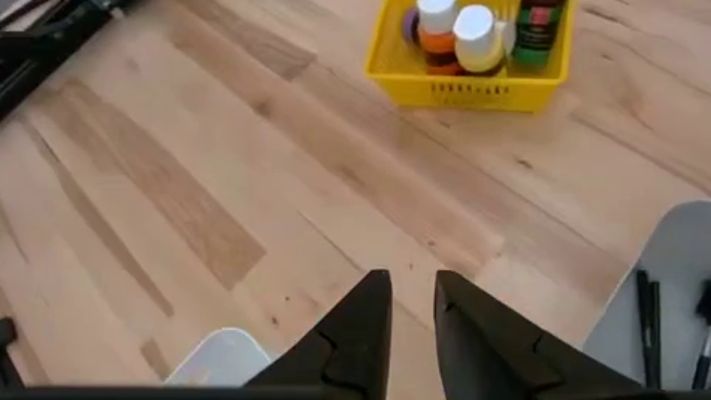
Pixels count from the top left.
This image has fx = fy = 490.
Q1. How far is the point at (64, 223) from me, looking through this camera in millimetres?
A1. 502 millimetres

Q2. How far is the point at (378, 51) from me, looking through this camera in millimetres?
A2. 403 millimetres

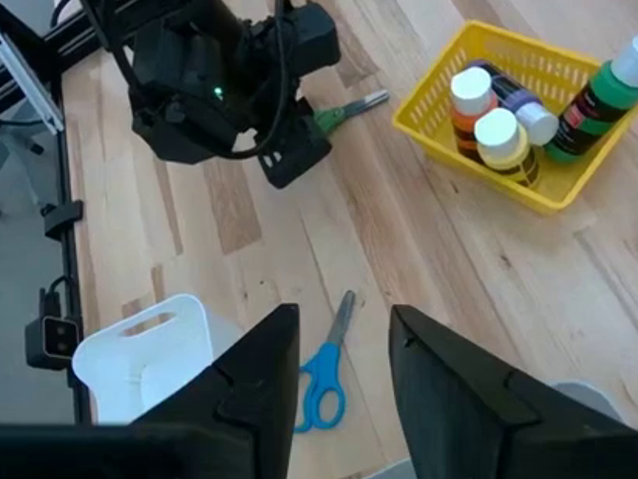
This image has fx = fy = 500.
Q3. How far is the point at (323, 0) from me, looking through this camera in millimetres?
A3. 571 millimetres

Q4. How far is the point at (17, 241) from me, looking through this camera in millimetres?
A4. 1894 millimetres

